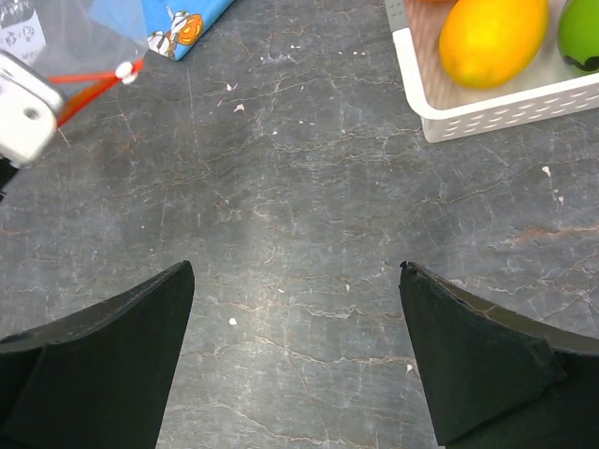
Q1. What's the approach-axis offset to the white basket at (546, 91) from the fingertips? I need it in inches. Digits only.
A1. 4.2

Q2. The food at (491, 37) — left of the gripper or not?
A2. no

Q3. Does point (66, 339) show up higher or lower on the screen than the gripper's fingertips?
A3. lower

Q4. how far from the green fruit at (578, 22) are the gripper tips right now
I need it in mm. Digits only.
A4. 242

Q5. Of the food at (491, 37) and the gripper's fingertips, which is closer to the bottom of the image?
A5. the gripper's fingertips

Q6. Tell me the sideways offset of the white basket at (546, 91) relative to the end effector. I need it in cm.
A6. right by 14.3

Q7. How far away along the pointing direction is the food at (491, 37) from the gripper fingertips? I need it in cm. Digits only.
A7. 16.0

